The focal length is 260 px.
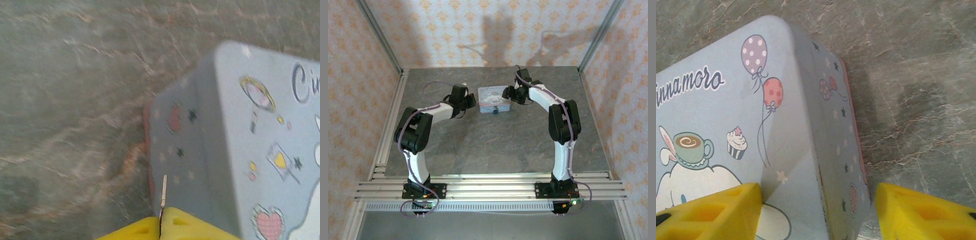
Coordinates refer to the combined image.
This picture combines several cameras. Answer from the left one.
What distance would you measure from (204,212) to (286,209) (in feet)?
0.110

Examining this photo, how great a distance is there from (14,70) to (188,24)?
13.6 centimetres

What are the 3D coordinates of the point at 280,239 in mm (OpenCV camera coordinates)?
(47, 47, 100)

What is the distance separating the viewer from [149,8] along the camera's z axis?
19.8 cm

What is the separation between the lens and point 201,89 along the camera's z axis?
0.115m

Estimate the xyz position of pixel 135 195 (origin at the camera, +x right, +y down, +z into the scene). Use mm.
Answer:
(-15, 45, 154)

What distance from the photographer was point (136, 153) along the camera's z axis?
162mm

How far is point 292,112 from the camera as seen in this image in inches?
4.90

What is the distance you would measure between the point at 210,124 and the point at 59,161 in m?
0.083

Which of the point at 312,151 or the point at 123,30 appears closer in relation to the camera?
the point at 312,151

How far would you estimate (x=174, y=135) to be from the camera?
13.5 centimetres

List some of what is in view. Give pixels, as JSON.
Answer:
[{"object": "thin metal key", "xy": [163, 193]}]

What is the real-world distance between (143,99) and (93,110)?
1.42 inches

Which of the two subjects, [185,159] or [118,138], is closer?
[185,159]

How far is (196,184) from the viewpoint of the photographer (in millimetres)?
116

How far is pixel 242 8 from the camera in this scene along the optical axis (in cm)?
25.8

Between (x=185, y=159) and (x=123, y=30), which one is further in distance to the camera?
(x=123, y=30)

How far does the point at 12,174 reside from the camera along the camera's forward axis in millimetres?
126
